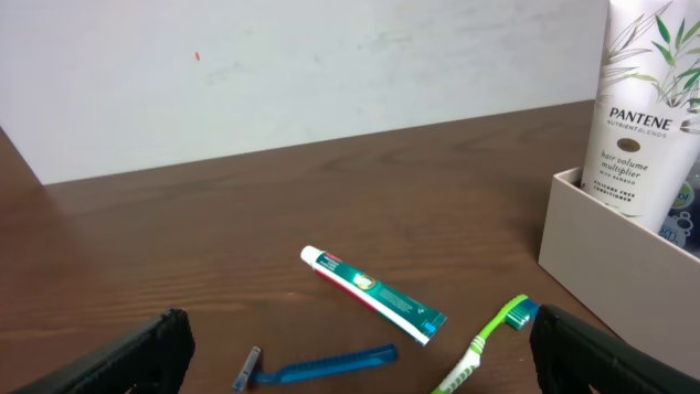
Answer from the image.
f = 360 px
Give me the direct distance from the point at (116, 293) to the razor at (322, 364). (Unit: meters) roughly 0.250 meters
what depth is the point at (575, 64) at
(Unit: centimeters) 56.4 centimeters, roughly.
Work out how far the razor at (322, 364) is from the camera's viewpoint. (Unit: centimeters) Around 26.0 centimeters.
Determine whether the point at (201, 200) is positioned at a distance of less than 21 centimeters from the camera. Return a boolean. false
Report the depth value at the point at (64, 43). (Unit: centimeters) 52.2 centimeters.
